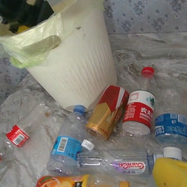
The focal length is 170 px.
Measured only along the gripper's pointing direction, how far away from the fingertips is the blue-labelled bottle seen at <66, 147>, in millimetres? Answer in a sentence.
Projected onto the approach axis, the distance from the fingertips to the blue-labelled bottle seen at <66, 147> comes to 248 mm.

